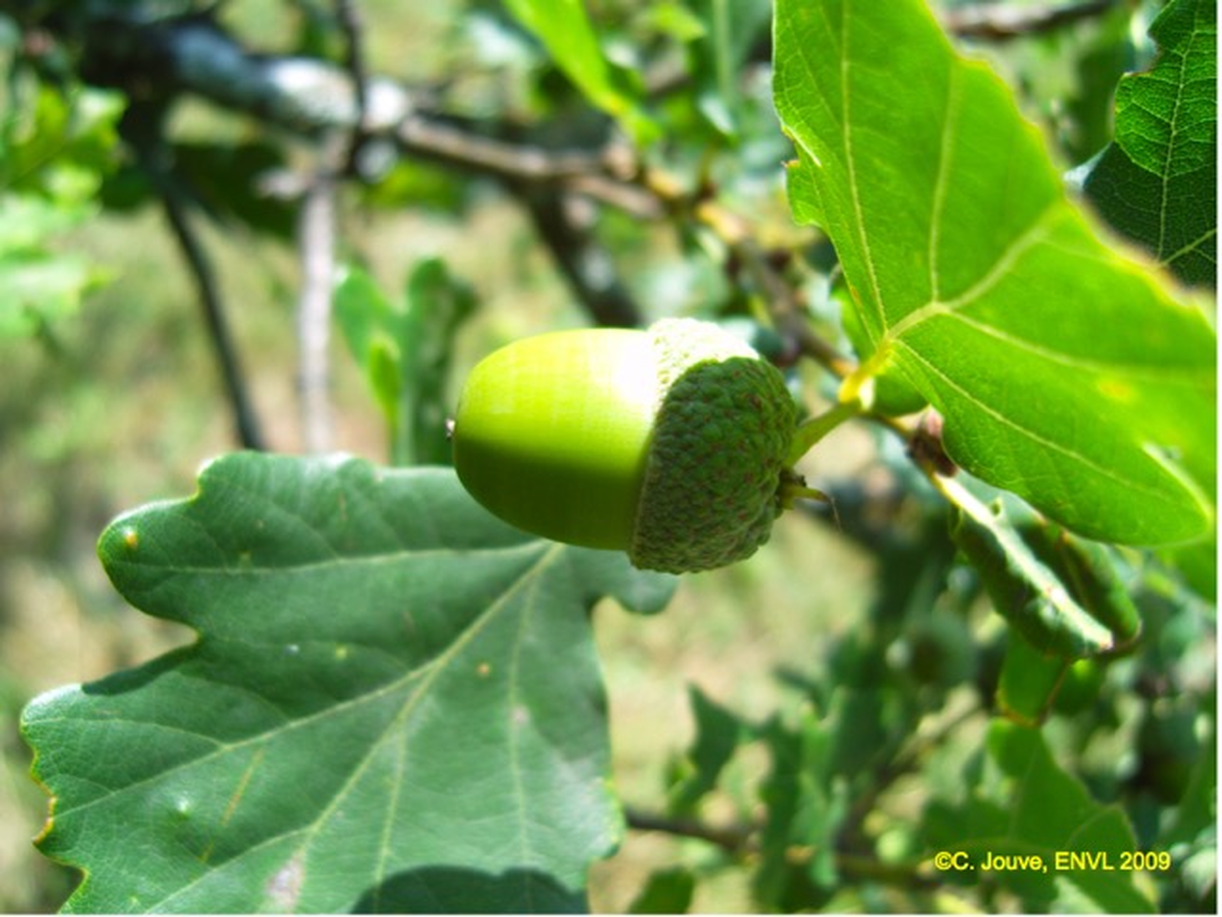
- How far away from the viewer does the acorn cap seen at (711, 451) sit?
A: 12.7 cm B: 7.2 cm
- A
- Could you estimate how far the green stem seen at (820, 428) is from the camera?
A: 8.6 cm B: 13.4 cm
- B
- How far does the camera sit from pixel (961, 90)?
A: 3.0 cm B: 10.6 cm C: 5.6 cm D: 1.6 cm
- B
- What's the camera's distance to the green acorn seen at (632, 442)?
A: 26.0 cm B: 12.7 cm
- B
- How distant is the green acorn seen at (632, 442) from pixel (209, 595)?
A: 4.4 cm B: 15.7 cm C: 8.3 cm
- A
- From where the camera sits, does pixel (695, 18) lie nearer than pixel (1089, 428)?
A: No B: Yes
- A
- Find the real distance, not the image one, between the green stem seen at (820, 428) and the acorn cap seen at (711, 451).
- 1.1 cm
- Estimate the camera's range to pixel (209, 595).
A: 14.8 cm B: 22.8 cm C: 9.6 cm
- A
